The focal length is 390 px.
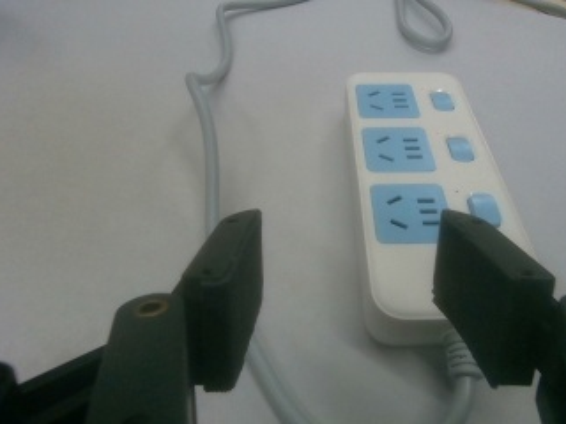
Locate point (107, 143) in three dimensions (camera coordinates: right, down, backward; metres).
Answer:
(-0.111, -0.043, -0.253)

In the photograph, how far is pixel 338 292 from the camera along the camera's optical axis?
0.580 feet

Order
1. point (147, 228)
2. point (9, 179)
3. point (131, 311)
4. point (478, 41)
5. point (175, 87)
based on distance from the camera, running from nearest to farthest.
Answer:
point (131, 311)
point (147, 228)
point (9, 179)
point (175, 87)
point (478, 41)

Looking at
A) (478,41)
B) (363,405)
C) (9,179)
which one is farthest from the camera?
(478,41)

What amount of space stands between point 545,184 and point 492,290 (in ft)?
0.581

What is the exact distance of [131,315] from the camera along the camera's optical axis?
0.223ft

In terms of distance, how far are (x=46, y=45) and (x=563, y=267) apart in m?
0.404

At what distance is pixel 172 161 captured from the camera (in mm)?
240

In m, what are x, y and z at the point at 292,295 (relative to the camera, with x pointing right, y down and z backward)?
(0.005, 0.039, -0.177)

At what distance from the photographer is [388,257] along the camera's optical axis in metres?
0.153

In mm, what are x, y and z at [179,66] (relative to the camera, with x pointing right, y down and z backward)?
(-80, -114, -306)

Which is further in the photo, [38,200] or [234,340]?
[38,200]

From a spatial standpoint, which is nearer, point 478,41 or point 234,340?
point 234,340

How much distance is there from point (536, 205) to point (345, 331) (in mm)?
129

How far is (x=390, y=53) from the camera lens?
303 mm

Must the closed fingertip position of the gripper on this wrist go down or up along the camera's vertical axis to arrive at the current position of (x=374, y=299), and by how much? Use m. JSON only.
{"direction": "down", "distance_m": 0.025}

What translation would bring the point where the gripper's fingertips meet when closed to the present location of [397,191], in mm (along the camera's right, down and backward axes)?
(34, -18, -63)

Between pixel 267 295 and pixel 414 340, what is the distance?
6.8 cm

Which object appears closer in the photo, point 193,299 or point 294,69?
point 193,299

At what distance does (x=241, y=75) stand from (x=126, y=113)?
8.7cm

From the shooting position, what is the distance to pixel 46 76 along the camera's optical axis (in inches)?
12.06

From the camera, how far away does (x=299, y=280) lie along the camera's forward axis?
18.2cm

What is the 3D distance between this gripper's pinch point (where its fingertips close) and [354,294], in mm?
72

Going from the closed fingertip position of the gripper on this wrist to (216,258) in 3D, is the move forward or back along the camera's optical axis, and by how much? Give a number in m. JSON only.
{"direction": "back", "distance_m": 0.032}

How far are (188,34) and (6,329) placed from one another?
0.861ft

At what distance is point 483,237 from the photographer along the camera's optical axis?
81mm

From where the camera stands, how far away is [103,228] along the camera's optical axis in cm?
21.1
